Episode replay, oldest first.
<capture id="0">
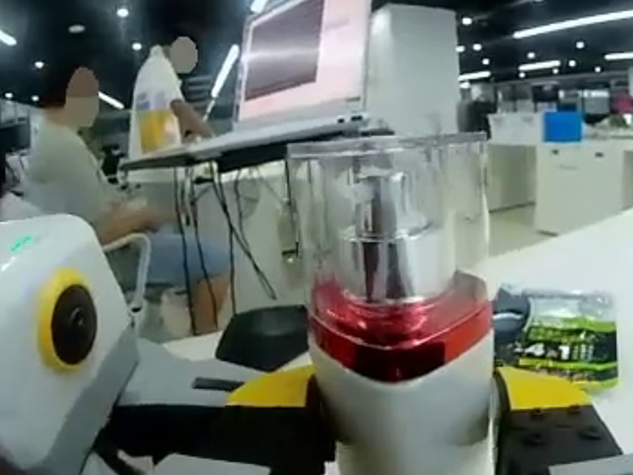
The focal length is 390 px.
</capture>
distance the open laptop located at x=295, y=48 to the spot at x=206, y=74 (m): 4.6
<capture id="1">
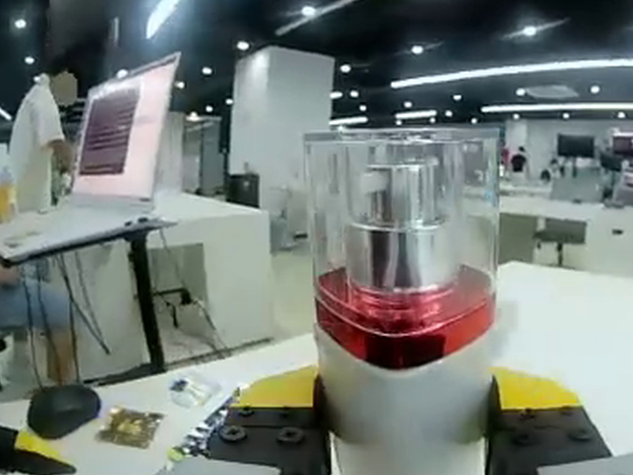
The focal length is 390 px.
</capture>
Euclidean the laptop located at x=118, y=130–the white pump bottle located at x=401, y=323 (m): 0.7
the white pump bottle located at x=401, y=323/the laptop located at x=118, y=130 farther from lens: laptop
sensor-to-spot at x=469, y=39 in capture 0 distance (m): 4.7
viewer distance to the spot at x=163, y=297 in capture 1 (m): 2.1
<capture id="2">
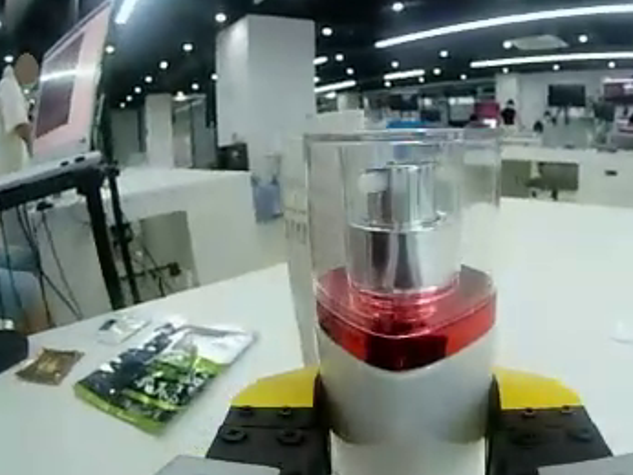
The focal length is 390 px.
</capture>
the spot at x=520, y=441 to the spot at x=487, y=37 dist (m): 5.4
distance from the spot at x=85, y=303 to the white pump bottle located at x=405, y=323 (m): 1.8
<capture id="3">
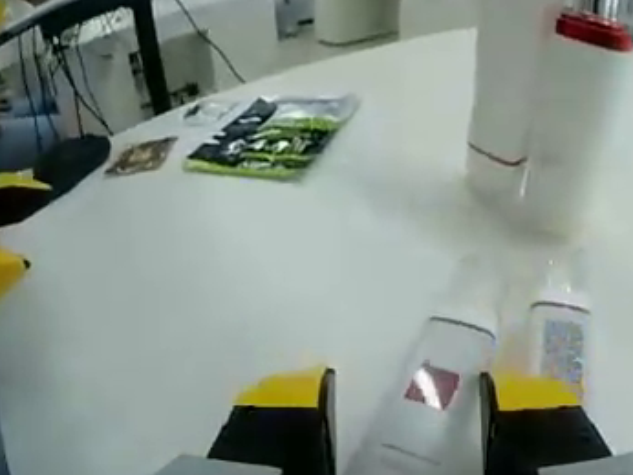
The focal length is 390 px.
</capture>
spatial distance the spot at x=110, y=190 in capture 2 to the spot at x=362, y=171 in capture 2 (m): 1.5
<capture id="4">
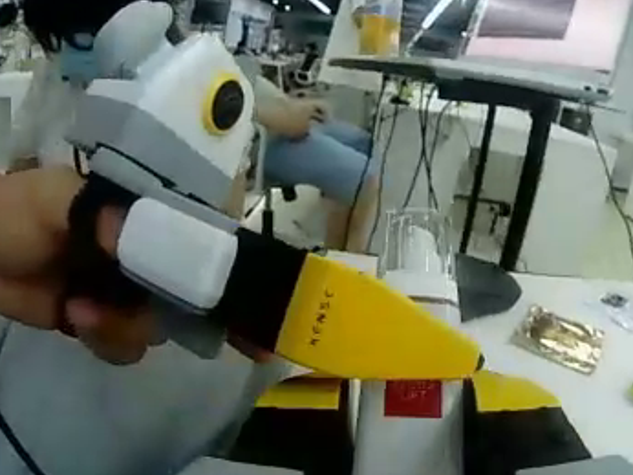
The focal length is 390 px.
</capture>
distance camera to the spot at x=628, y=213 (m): 2.7
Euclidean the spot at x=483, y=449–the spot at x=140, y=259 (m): 0.1
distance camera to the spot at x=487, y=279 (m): 0.3
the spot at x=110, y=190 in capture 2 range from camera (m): 1.4
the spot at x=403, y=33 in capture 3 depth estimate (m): 2.6
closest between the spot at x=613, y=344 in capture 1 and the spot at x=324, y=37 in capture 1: spot at x=613, y=344 in capture 1
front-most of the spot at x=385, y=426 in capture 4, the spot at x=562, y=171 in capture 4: spot at x=385, y=426 in capture 4
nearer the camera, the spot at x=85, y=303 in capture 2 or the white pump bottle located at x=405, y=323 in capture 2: white pump bottle located at x=405, y=323 in capture 2
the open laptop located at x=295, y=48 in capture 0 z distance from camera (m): 0.6
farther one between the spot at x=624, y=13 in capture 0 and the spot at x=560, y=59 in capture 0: spot at x=560, y=59 in capture 0
